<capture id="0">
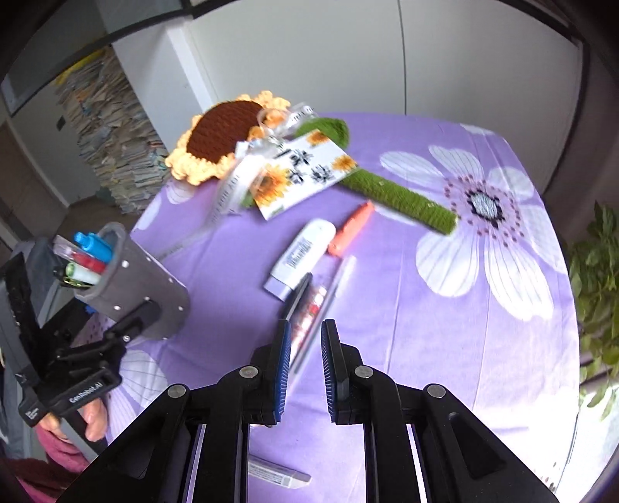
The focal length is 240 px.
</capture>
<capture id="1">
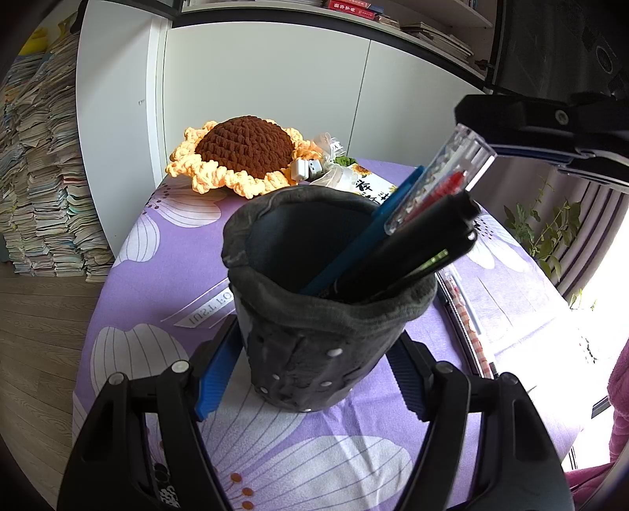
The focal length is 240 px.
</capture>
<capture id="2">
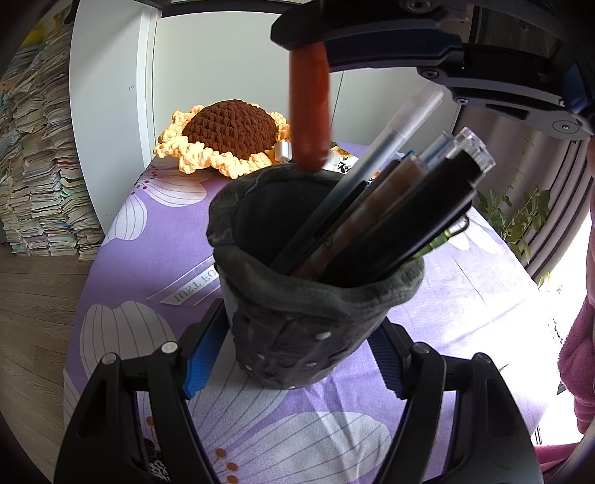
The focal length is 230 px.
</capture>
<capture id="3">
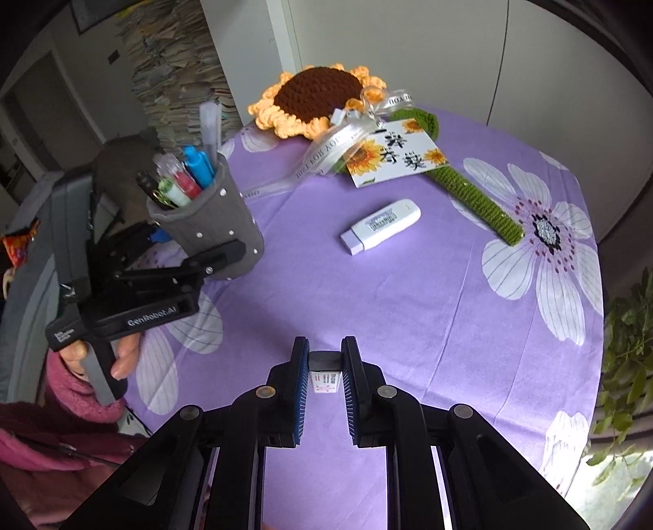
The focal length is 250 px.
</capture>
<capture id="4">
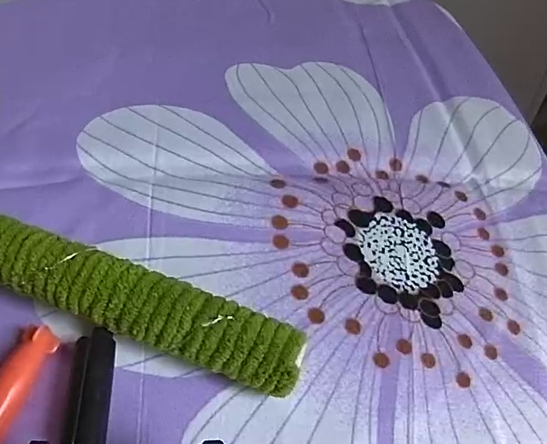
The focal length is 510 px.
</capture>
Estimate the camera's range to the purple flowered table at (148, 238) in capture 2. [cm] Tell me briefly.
Depth: 17.6 centimetres.

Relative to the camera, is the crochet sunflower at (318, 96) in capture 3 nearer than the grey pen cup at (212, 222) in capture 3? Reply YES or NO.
NO.

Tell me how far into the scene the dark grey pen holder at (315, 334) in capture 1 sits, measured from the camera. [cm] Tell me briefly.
5.9 centimetres or so.

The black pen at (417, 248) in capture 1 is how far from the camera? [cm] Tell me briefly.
Depth: 5.8 centimetres.

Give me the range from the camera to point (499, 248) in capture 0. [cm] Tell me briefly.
Looks like 17.6 centimetres.

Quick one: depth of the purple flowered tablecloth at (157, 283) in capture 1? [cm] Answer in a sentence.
Its depth is about 16.4 centimetres.

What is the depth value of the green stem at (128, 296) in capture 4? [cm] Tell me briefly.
About 14.5 centimetres.

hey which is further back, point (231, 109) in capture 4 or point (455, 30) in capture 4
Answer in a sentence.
Point (455, 30) in capture 4 lies farther out.

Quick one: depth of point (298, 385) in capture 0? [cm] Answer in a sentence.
I'd say 15.4 centimetres.

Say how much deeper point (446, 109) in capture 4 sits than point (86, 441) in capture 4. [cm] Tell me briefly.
About 12.3 centimetres.

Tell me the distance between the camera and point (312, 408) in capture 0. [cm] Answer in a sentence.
The camera is 14.4 centimetres from point (312, 408) in capture 0.

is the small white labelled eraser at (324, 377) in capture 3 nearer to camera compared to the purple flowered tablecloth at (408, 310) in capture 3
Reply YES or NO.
YES.

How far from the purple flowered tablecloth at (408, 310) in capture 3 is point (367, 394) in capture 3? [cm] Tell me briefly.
Looks like 12.9 centimetres.

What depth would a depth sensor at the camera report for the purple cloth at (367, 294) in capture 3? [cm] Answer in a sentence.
That's 20.4 centimetres.

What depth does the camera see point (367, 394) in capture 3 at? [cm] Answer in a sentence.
It's about 7.7 centimetres away.

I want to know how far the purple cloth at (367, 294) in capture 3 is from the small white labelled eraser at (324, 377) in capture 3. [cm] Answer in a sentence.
It's about 9.6 centimetres.

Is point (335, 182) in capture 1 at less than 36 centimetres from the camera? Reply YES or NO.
YES.

